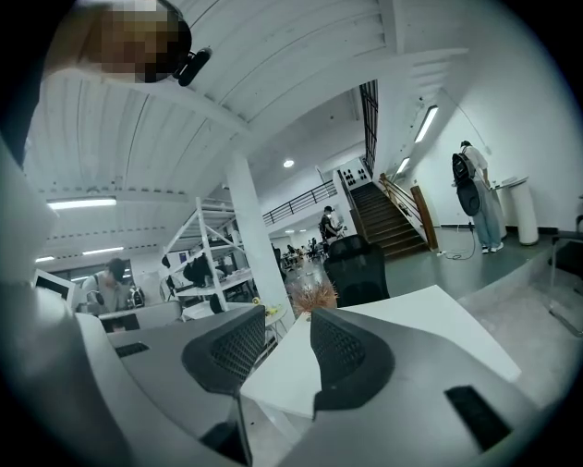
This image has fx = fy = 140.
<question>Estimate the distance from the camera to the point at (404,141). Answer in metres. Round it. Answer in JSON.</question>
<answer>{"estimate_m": 2.6}</answer>
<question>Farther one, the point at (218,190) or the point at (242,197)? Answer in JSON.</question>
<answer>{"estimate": "point at (218,190)"}</answer>
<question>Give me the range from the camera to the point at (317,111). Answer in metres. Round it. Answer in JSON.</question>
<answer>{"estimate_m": 4.0}</answer>
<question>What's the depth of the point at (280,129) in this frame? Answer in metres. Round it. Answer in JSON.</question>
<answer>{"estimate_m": 1.5}</answer>
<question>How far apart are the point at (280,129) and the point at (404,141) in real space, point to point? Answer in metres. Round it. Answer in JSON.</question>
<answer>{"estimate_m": 3.4}</answer>
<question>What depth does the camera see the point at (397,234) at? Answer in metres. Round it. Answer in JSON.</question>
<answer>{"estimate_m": 2.7}</answer>
